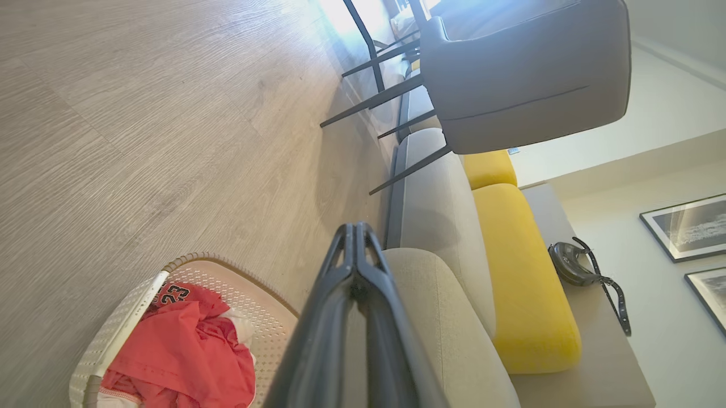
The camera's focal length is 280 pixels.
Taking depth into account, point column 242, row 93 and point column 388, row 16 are 285 centimeters apart.
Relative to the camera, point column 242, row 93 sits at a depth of 77 centimeters.
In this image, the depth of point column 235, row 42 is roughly 80 centimeters.
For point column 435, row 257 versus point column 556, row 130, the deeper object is point column 556, row 130.
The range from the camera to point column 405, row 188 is 140 centimeters.
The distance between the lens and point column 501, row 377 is 74 centimeters.
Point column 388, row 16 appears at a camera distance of 299 centimeters.
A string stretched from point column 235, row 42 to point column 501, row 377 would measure 120 centimeters.
